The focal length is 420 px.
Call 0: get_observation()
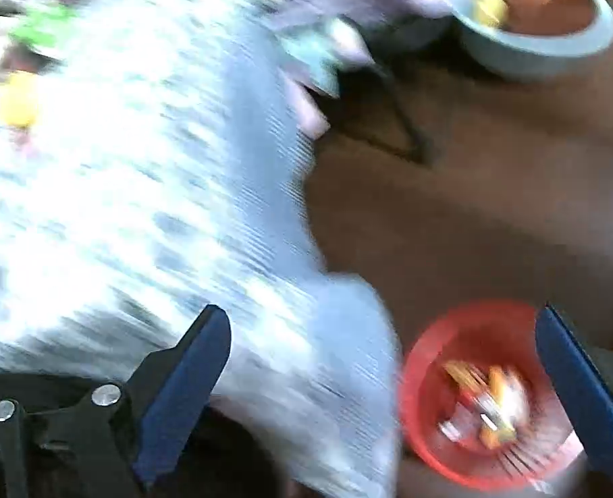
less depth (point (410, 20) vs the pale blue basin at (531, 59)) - point (410, 20)
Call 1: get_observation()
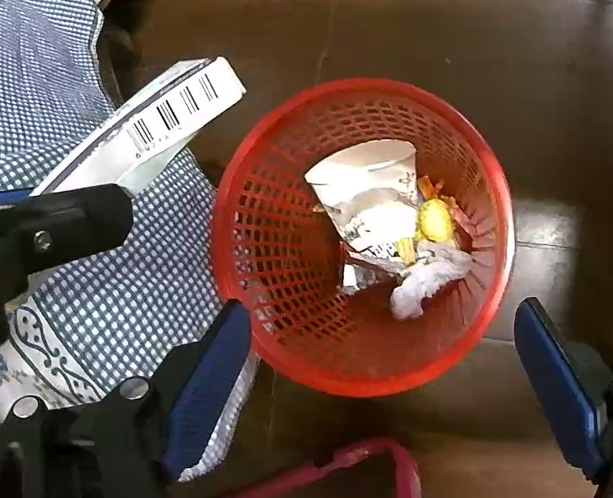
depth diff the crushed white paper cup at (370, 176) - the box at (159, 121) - 20.6 cm
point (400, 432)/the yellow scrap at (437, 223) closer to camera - the yellow scrap at (437, 223)
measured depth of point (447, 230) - 35.0 cm
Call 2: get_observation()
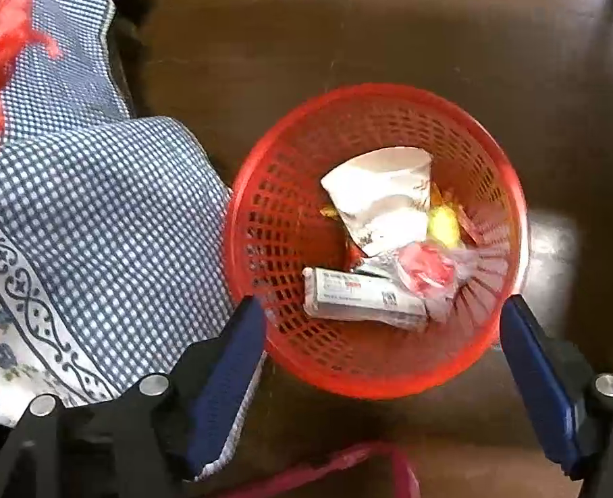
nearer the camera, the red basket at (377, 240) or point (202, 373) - point (202, 373)
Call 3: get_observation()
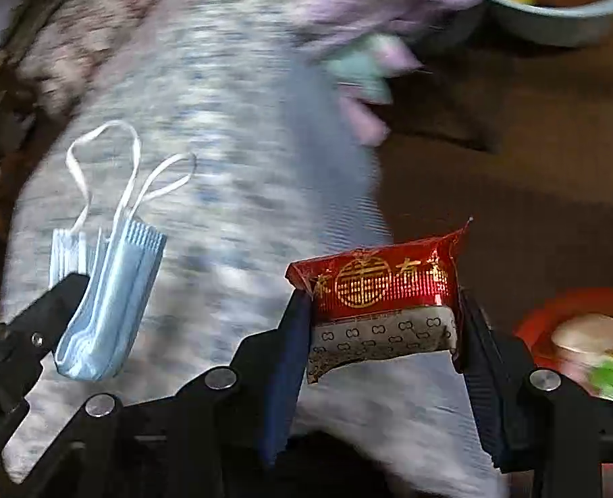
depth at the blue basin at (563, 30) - 60.8 cm
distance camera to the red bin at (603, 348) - 41.1 cm
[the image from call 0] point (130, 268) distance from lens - 19.1 cm
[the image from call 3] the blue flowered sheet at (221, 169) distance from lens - 30.0 cm
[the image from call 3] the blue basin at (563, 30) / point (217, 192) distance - 74.1 cm
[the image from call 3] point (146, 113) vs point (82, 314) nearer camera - point (82, 314)
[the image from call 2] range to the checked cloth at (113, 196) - 24.8 cm
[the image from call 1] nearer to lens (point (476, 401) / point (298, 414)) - point (476, 401)
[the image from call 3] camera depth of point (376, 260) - 12.4 cm
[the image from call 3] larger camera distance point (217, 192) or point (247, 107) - point (247, 107)
